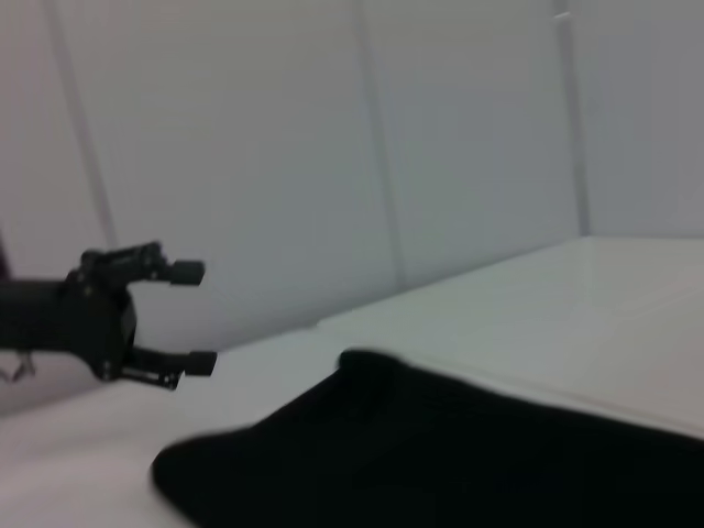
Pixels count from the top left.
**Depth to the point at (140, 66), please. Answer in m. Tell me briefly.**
I'd estimate 0.73 m.

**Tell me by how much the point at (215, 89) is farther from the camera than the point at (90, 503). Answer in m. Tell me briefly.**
Around 0.33 m, I think.

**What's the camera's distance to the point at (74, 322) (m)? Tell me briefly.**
Somewhere near 0.47 m.

